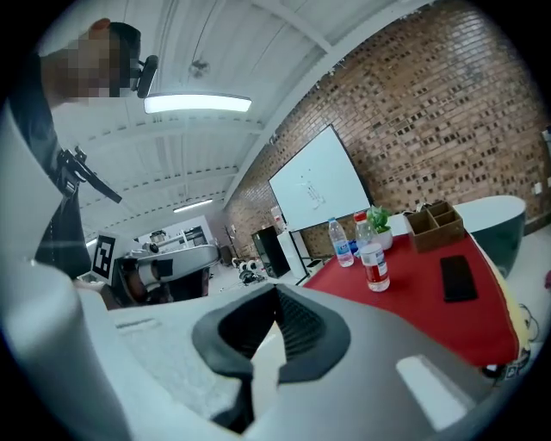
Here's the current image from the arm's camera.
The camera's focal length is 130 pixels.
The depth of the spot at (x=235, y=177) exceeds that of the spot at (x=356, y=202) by 244 centimeters.
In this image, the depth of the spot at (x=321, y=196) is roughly 141 centimeters.
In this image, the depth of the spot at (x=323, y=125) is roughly 138 centimeters.
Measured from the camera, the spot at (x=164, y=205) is 343 centimeters away.
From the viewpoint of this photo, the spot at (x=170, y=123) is 128 centimeters away.
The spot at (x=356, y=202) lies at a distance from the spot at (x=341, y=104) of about 116 centimeters.
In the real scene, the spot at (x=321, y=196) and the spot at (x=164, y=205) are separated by 457 centimeters, point to point.
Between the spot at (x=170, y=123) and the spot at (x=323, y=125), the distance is 209 centimeters.
